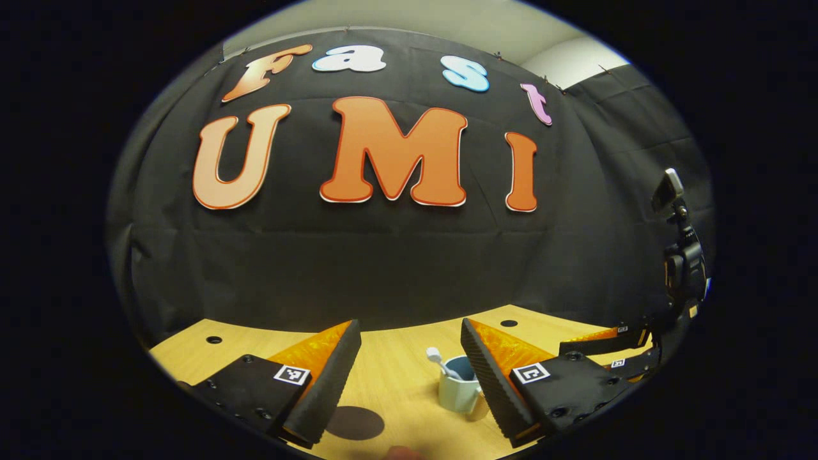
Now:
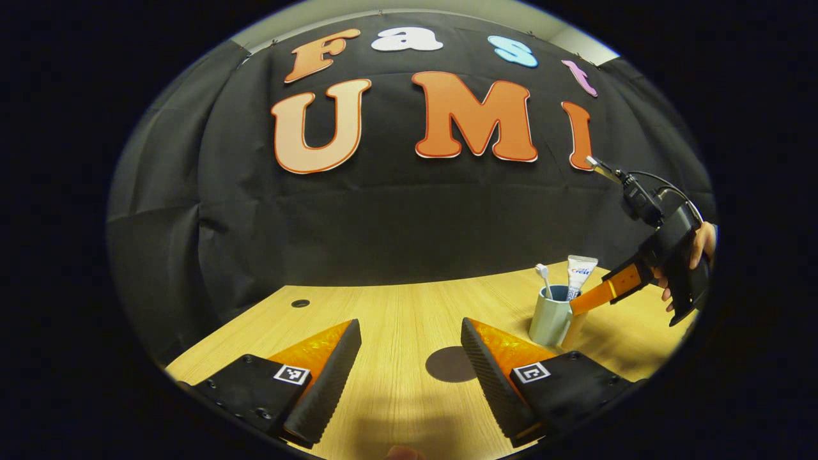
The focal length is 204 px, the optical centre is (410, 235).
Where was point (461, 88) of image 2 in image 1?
[385, 117]
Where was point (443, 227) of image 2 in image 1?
[346, 278]
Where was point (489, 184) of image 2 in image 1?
[402, 232]
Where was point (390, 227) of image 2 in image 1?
[289, 275]
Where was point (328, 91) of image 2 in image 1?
[250, 116]
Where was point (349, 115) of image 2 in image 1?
[260, 146]
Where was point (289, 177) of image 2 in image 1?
[201, 210]
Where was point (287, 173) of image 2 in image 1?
[200, 206]
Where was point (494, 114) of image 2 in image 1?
[418, 149]
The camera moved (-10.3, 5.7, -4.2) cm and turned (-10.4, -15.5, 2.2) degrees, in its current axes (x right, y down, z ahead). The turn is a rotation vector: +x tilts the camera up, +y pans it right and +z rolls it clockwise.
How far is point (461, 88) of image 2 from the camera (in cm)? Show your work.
Same point in image 1: (385, 117)
Lens distortion: too large to triangulate
Depth by eye: about 41.2 cm
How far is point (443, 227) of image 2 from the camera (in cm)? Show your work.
Same point in image 1: (346, 278)
Lens distortion: too large to triangulate
Depth by eye: about 53.3 cm
